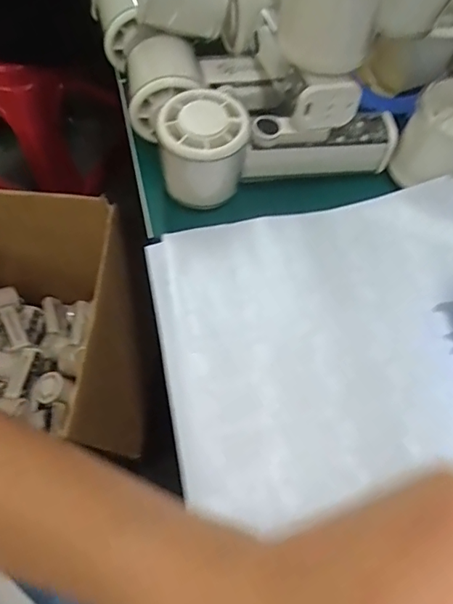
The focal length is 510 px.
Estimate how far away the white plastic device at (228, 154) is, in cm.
33.8
